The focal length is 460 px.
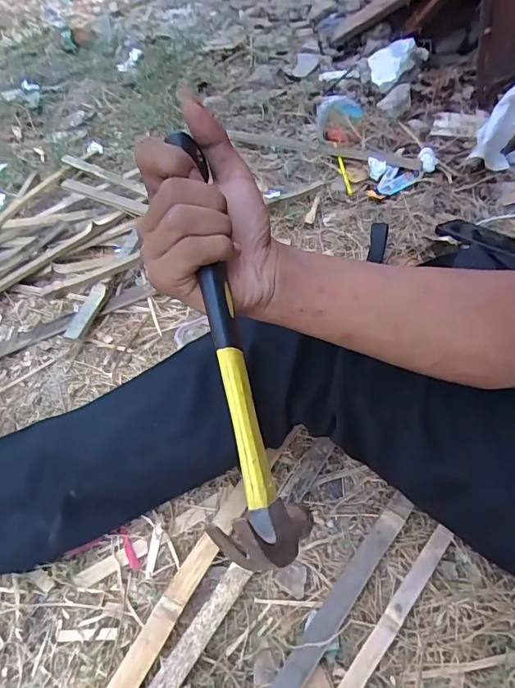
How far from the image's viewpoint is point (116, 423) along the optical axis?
419 millimetres

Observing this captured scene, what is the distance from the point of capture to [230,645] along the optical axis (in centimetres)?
38.5

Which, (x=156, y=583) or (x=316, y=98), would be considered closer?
(x=156, y=583)

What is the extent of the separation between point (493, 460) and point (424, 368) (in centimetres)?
10.2

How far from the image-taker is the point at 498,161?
2.779 ft

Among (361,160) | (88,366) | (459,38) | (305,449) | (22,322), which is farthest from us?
(459,38)

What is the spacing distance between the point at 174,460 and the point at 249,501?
0.169m

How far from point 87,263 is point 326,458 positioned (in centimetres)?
50.9

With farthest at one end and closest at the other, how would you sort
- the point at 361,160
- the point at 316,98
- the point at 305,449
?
the point at 316,98
the point at 361,160
the point at 305,449

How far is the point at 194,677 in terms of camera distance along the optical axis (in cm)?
37.2

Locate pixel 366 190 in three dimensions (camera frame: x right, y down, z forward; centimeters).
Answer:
(19.6, -27.5, 82.2)

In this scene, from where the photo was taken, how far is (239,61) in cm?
126.7

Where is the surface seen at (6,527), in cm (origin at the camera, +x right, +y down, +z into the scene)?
(-23.0, 16.8, 41.8)

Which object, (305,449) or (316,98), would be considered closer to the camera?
(305,449)

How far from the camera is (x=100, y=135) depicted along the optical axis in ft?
3.449

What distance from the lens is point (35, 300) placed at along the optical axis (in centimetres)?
70.4

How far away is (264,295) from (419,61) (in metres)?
1.006

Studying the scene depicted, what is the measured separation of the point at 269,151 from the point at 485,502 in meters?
0.794

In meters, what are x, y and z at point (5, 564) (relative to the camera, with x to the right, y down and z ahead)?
(-0.228, 0.199, 0.413)

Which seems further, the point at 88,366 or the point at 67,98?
the point at 67,98

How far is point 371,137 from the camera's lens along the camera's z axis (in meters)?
0.914

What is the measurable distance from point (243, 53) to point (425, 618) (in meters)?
1.392

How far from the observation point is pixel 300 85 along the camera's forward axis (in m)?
1.103
